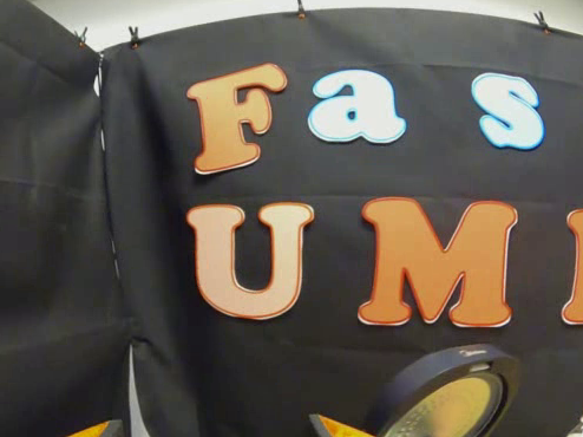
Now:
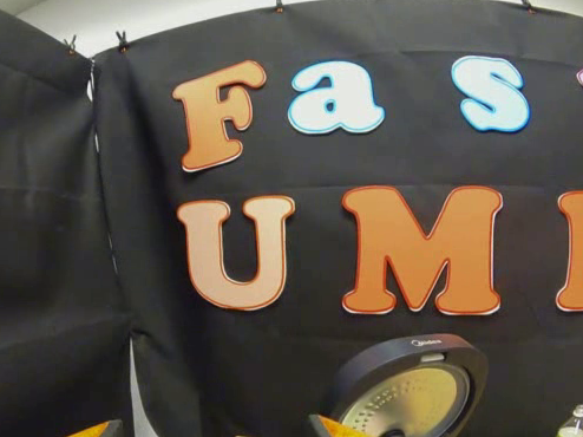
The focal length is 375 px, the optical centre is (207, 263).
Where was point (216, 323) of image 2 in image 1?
[223, 331]
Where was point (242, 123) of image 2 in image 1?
[260, 127]
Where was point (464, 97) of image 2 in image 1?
[483, 113]
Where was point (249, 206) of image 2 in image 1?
[265, 212]
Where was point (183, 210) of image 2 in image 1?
[194, 214]
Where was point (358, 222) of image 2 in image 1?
[377, 233]
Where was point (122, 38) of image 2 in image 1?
[134, 33]
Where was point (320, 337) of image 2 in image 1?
[333, 347]
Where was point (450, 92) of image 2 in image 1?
[469, 107]
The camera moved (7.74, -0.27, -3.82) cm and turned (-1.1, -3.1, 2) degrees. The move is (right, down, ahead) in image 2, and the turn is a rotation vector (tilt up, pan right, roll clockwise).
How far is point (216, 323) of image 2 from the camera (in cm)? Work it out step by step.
In image 1: (223, 331)
Lens distortion: too large to triangulate
Estimated depth ≈ 103.9 cm
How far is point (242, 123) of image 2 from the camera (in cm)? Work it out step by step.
In image 1: (260, 127)
Lens distortion: too large to triangulate
Estimated depth ≈ 92.1 cm
